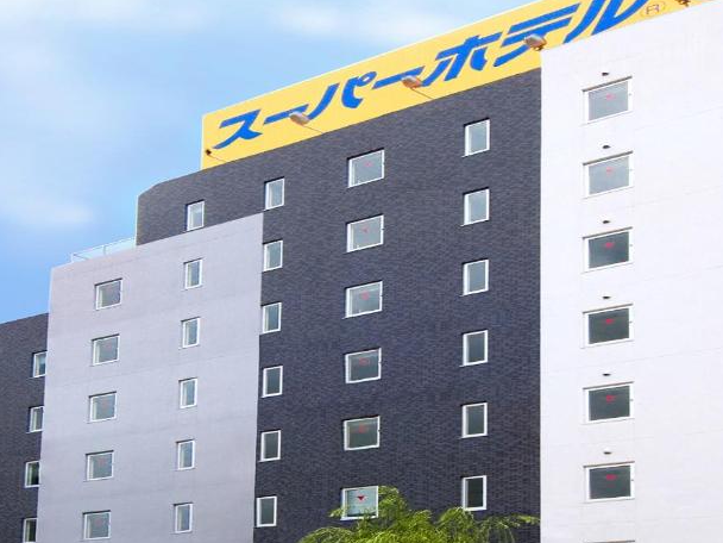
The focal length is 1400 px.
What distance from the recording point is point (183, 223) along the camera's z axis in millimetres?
54341

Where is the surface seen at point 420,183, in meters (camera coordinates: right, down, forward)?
(1.96, -2.91, 46.68)

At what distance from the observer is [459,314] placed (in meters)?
44.2

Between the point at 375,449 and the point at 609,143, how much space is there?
41.0 feet

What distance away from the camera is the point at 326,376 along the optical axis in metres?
47.7

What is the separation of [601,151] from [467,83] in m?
9.46

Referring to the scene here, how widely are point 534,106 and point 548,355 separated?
8.09 m

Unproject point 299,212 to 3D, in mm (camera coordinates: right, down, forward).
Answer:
(-2222, -2097, 50163)

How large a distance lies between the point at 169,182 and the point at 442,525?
23.3 meters

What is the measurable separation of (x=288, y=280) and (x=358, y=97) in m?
8.21

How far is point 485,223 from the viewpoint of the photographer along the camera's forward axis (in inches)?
1745

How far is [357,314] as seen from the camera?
1865 inches

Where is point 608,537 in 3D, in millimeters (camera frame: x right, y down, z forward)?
(6944, 7480, 38933)

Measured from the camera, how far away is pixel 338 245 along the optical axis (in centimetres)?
4850

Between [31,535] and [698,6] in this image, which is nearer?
[698,6]

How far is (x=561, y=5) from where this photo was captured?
47949 mm

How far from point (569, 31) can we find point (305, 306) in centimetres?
1304

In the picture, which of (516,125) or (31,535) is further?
(31,535)

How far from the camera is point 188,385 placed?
52052 millimetres

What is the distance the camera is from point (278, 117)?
55.7m
